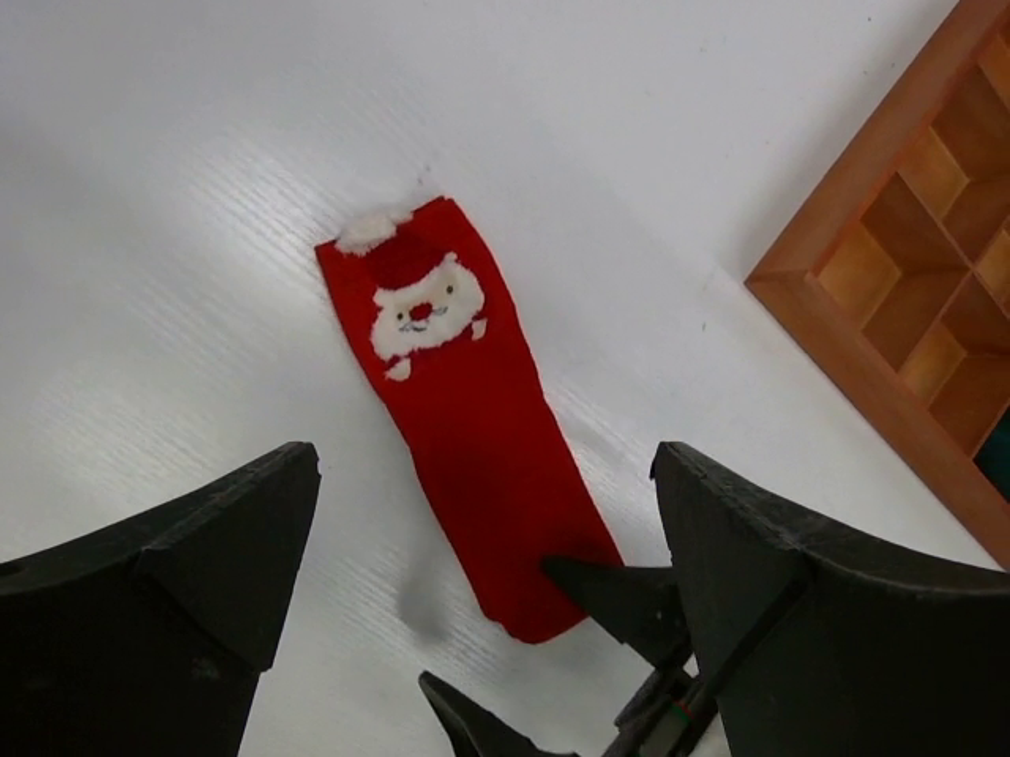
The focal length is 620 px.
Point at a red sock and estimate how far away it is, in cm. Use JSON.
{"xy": [426, 311], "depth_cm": 31.3}
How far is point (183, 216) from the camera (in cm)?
27.7
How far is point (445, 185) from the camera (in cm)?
31.1
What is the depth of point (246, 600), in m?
0.11
